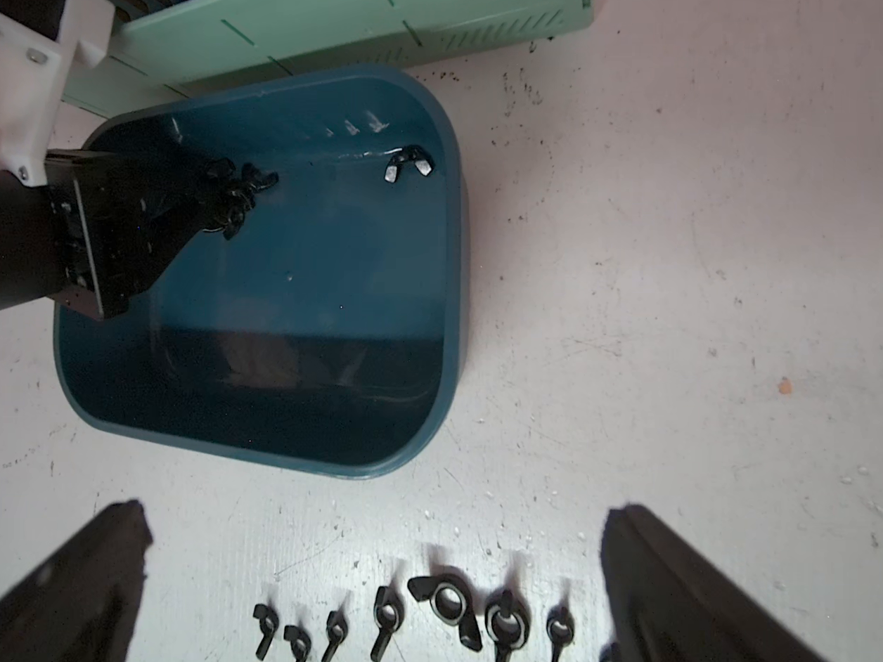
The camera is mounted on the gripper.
Operator: Does the direction the gripper faces take it within 40 millimetres of the mint-green file holder at (354,3)?
Robot: No
Operator: If the hand keeps moving straight where it points, how far until the fingertips are level with the small black wing nut at (250,185) (millimetres)?
Robot: About 231 millimetres
Operator: What's the left-right separation from the fingertips to the small black wing nut at (250,185) (millimetres)?
Robot: Left by 89 millimetres
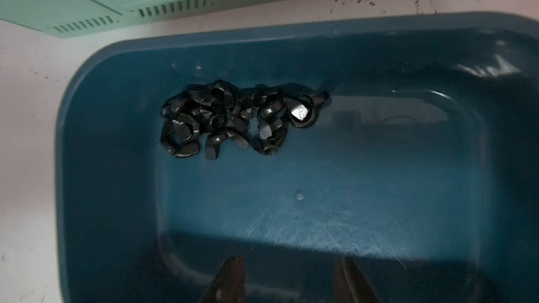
Operator: If the hand keeps moving straight where it points, how far until the fingertips are level with the storage box at (66,178) (millimetres)?
Robot: About 44 millimetres
Operator: What's the left-right separation from the fingertips to the storage box at (66,178) (millimetres)?
Robot: Left by 124 millimetres
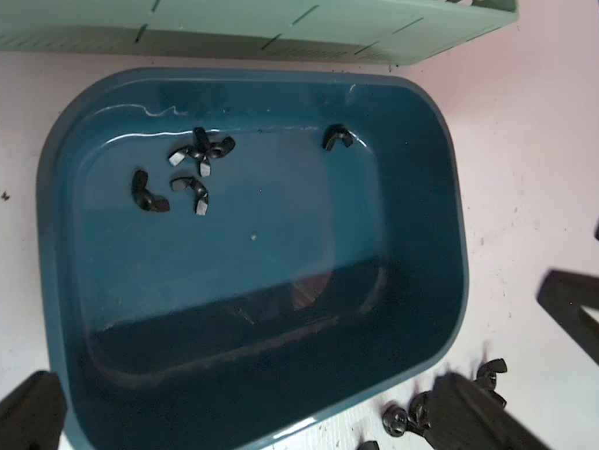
Operator: If the hand keeps moving straight where it points, how far until the fingertips are level with the matt mint plastic file holder at (170,14) (millimetres)?
Robot: About 133 millimetres
Operator: What's the left-right separation from the fingertips to the matt mint plastic file holder at (170,14) (millimetres)?
Robot: Left by 35 millimetres
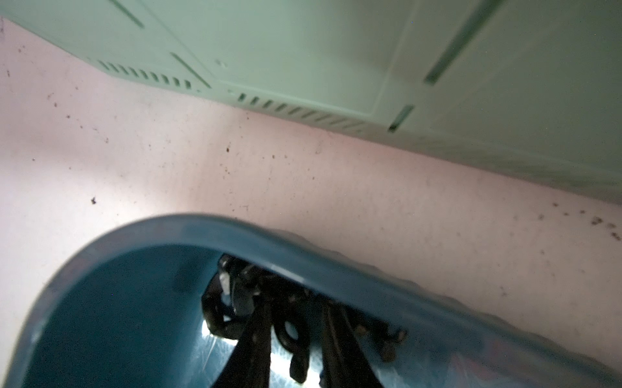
Operator: What's the left-right separation from the fingertips to the black wing nut at (292,332) (millimetres)?
Robot: Left by 4 millimetres
